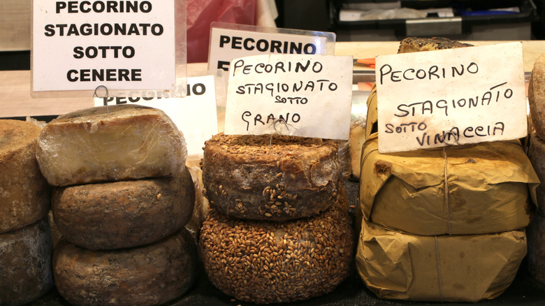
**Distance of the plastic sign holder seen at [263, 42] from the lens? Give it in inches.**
47.4in

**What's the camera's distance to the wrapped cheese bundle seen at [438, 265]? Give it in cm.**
92.8cm

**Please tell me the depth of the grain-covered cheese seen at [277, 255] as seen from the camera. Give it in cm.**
92.1cm

